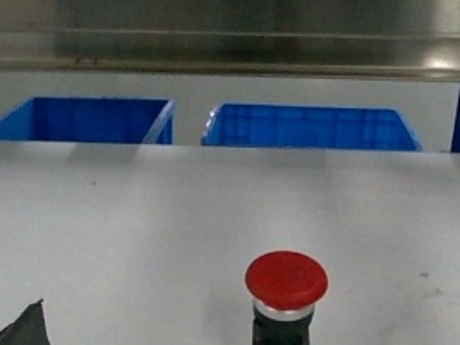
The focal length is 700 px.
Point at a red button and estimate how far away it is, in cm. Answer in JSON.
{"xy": [287, 280], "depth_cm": 32.0}
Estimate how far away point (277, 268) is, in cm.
32.7
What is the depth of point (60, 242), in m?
0.474
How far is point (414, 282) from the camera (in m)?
0.442
